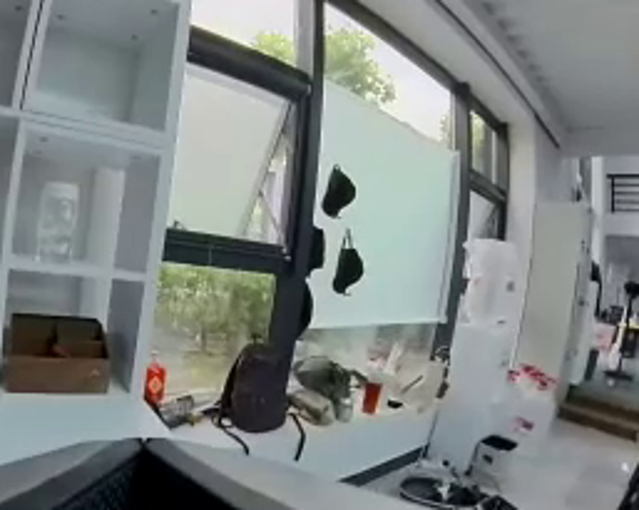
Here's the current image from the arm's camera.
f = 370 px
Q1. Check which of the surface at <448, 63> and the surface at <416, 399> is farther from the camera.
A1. surface at <448, 63>

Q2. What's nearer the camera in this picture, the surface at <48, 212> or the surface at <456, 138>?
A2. surface at <48, 212>

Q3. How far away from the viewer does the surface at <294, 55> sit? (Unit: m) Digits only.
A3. 1.75

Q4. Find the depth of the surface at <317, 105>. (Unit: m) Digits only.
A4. 1.75

